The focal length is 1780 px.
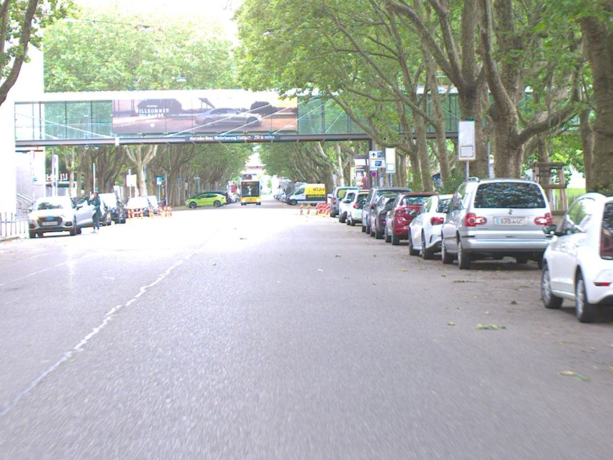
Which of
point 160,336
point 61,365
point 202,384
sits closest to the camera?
point 202,384

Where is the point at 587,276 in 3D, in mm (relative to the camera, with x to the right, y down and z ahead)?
(3184, 523, 20233)

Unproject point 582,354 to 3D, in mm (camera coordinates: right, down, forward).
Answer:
(2487, 1111, 16090)

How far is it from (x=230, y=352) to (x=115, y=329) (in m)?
2.96

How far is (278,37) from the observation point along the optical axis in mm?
77033

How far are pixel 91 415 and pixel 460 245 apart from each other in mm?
25030

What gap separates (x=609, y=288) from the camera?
19432 millimetres

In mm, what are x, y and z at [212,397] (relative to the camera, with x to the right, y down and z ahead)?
(-676, 1188, 12735)

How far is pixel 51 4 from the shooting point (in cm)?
6719

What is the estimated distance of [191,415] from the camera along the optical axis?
38.5 feet

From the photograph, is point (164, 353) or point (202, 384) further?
point (164, 353)

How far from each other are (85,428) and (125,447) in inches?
36.4

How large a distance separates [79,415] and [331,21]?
6435 cm

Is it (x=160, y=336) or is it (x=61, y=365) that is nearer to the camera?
(x=61, y=365)

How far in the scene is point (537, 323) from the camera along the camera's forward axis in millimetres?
19658

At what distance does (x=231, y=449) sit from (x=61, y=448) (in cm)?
99

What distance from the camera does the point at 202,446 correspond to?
1031 centimetres

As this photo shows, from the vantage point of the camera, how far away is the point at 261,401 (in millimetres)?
12435

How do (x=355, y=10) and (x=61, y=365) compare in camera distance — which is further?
(x=355, y=10)

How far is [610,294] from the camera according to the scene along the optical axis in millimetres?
19465

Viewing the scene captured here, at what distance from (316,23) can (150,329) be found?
189 feet

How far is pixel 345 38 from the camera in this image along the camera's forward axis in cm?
7881

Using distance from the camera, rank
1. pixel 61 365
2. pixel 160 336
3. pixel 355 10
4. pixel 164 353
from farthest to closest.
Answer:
pixel 355 10 > pixel 160 336 > pixel 164 353 > pixel 61 365
